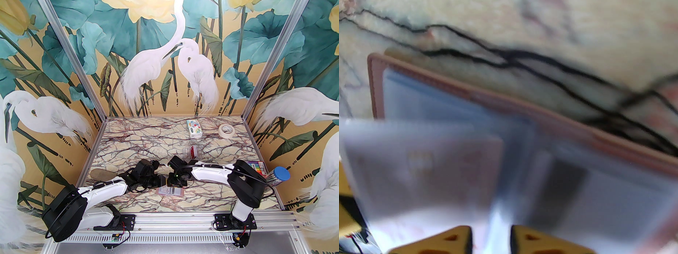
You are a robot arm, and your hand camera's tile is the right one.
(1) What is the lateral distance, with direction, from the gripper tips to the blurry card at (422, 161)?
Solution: 1.1 in left or so.
